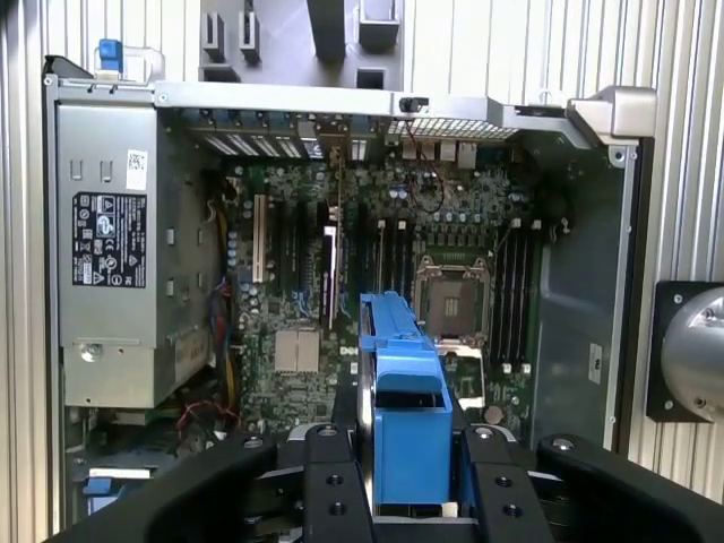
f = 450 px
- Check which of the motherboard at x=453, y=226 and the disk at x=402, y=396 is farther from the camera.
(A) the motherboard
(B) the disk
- (A) the motherboard
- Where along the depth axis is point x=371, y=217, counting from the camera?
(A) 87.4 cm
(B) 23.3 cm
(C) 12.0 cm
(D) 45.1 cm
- (D) 45.1 cm
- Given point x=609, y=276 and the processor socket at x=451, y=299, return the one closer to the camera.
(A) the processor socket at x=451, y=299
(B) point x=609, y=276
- (B) point x=609, y=276
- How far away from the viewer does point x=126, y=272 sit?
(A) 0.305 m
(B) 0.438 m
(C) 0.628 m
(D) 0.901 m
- (A) 0.305 m
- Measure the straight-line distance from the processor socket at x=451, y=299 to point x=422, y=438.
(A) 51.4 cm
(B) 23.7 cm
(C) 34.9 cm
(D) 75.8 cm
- (C) 34.9 cm
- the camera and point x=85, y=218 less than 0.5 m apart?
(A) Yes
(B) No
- (A) Yes
